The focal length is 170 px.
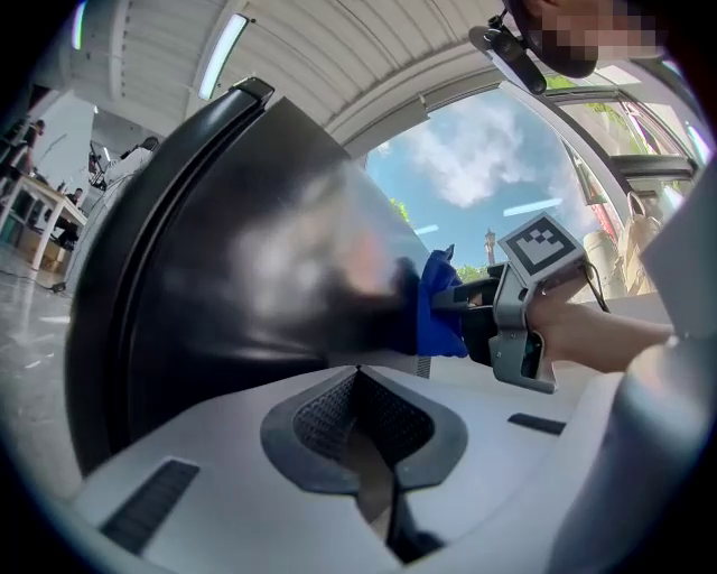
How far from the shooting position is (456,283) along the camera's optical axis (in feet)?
0.785

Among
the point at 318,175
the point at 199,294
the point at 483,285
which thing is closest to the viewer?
the point at 199,294

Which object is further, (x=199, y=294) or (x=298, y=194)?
(x=298, y=194)

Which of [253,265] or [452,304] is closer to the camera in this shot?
[253,265]

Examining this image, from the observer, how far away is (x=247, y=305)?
7.9 centimetres

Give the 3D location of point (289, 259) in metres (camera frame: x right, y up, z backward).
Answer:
(-0.042, 0.015, -0.100)

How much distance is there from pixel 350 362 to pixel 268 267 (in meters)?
0.095

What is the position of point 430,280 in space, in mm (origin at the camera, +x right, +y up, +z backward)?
(110, 5, -241)

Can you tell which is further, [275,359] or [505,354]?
[505,354]

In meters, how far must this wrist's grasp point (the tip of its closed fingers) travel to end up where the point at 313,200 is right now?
0.124

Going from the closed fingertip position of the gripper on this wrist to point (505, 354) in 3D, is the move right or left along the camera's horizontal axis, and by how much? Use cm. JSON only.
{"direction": "right", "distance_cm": 14.0}

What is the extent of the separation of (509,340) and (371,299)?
14.5 cm

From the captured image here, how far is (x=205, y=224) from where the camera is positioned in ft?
0.210

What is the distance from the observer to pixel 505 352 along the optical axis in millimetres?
129

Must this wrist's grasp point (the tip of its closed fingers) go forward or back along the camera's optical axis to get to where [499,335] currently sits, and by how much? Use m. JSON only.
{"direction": "forward", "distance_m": 0.031}

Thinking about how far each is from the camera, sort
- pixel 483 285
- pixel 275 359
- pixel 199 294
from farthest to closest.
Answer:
pixel 483 285 > pixel 275 359 > pixel 199 294

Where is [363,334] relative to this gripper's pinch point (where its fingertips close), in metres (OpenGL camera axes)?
(-0.002, 0.009, -0.035)

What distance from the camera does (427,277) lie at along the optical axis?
0.792 feet

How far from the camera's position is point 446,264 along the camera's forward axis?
0.782 feet

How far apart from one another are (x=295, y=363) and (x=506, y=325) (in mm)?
187

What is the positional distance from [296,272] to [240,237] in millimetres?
39

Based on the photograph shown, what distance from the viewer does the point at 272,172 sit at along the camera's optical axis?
0.306 ft

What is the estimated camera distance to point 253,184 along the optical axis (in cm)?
8.4

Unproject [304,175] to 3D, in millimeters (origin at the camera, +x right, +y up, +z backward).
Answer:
(-40, 83, -113)

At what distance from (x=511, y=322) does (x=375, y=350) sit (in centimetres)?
13.4

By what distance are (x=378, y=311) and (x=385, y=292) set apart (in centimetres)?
2.5

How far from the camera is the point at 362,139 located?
5.184ft
